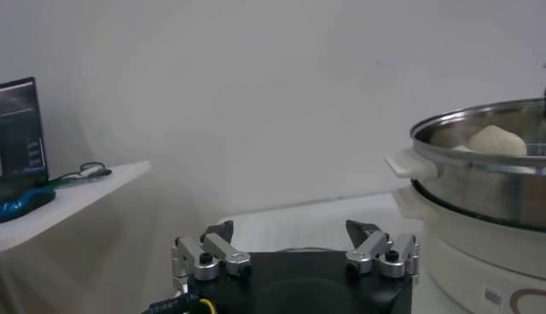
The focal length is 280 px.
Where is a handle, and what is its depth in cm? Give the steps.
Position in the image: (410, 165)
Endpoints: (385, 160), (436, 167)
Span in pixels = sqrt((436 - 385)^2 + (167 - 160)^2) = 51 px
Physical span: about 6.8 cm
Depth = focal length * physical span / span in pixels = 280 * 6.8 / 51 = 37.3 cm
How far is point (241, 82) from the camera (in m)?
0.69
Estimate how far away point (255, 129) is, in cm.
71.3
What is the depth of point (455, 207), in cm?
31.4
